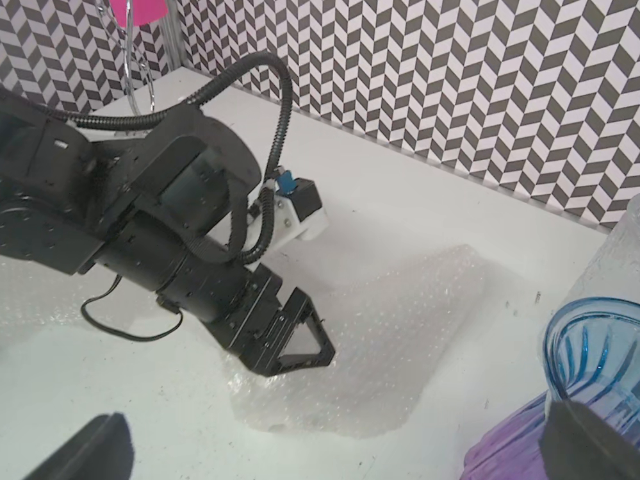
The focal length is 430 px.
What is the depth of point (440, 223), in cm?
60.8
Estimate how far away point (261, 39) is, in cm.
78.8
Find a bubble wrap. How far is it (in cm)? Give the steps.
Location: (395, 320)
Opposite edges: (233, 408), (462, 323)
Size in pixels = √((462 - 233)² + (408 - 323)²) = 244 px
True size ≈ 26.1 cm
Depth = focal length × true size / size in pixels = 430 × 26.1 / 244 = 46.0 cm
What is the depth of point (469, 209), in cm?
63.2
